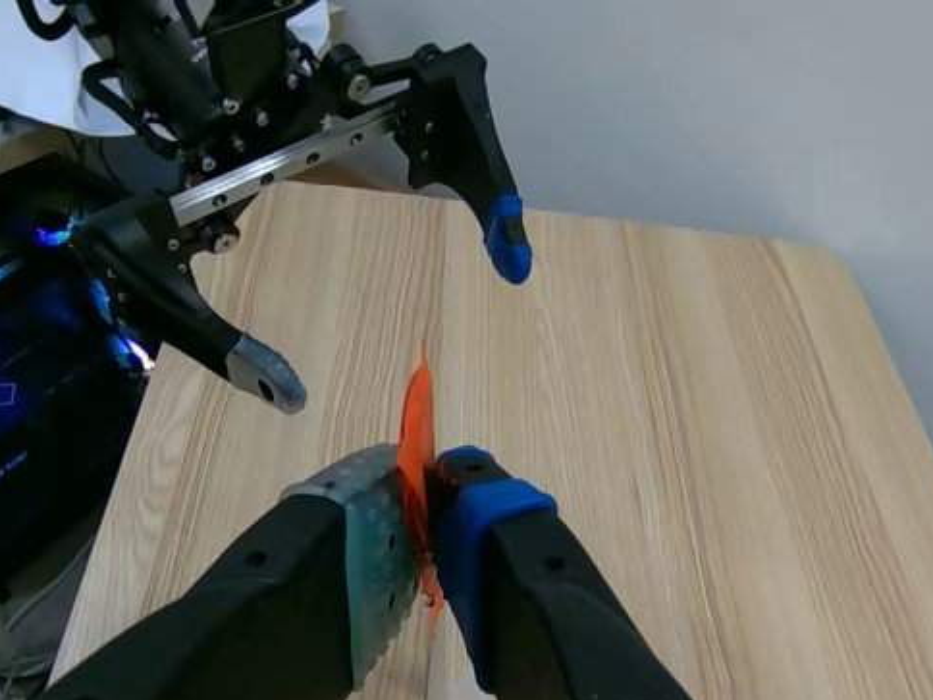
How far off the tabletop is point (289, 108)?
Its height is 25.8 centimeters.
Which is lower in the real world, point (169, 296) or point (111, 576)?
It's point (111, 576).
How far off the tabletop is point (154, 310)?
Its height is 22.9 centimeters.
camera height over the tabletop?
The camera is at 41.5 centimeters.
